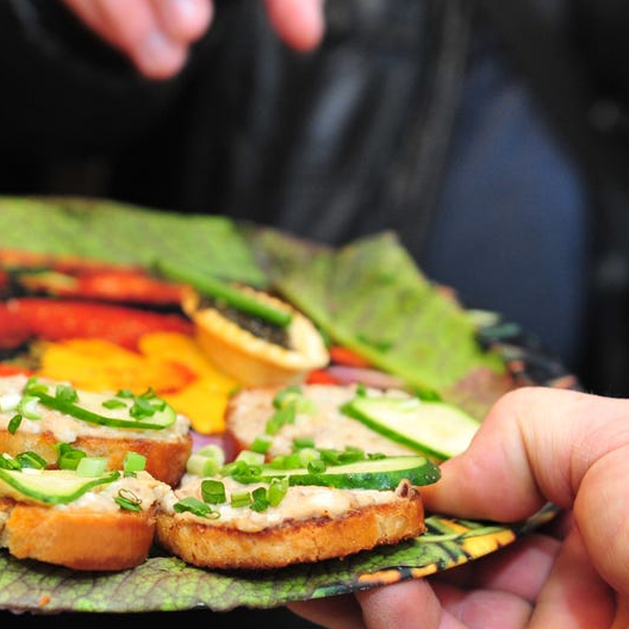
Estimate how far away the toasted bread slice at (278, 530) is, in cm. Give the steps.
Edges: (156, 525), (424, 526)
Actual span ~ 6.9 cm
Span in the image = sqrt((424 - 156)**2 + (526 - 525)**2) = 268 px
Focal length ~ 1860 px
Depth = focal length * actual span / span in the image = 1860 * 6.9 / 268 = 47.9 cm
